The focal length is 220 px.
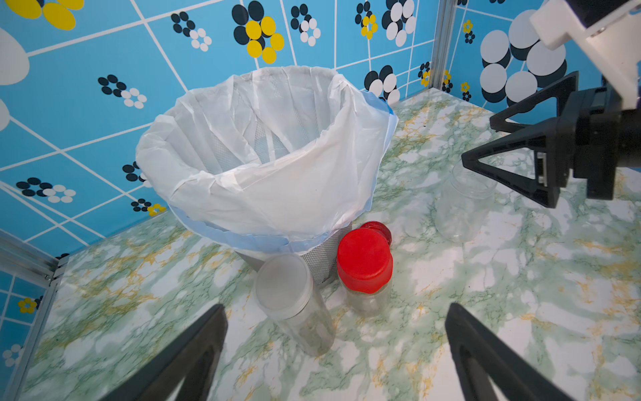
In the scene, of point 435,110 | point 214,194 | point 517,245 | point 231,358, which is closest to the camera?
point 214,194

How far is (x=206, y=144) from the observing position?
0.323 metres

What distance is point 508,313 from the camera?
0.322m

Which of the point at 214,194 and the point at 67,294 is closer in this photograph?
the point at 214,194

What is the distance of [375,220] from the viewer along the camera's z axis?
46.1 cm

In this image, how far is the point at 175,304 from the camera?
0.400m

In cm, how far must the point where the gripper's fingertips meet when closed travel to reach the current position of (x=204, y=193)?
13.8

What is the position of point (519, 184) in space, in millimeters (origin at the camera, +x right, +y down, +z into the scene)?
(169, -3, 201)

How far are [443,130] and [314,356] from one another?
1.935 ft

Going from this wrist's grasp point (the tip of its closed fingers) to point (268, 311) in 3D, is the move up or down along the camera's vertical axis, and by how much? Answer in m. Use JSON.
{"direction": "down", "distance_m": 0.056}

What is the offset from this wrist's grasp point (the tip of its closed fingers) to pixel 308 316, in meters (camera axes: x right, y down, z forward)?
(-0.023, 0.075, 0.138)

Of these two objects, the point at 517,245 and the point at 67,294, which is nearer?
the point at 517,245

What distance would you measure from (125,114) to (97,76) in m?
0.071

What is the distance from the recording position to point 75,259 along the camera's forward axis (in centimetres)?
49.8

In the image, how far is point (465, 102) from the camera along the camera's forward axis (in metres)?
0.707

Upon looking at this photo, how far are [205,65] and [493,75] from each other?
77.9cm

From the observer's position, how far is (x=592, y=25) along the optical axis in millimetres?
152

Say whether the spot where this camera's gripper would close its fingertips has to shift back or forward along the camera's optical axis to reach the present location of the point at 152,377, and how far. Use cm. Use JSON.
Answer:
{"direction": "back", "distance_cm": 3.5}

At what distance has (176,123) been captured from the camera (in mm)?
280

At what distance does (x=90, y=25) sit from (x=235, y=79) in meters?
0.293

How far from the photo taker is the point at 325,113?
312 millimetres

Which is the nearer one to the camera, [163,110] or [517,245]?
[517,245]

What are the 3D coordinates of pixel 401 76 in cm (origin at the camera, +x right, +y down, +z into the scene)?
(23.7, -35.4, 75.9)

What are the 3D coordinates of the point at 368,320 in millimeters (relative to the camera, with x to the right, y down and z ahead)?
(57, 189, 343)

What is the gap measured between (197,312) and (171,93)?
425 mm

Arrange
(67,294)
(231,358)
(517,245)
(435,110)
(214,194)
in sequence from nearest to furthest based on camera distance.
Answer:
(214,194), (231,358), (517,245), (67,294), (435,110)

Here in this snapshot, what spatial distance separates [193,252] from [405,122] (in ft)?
2.093
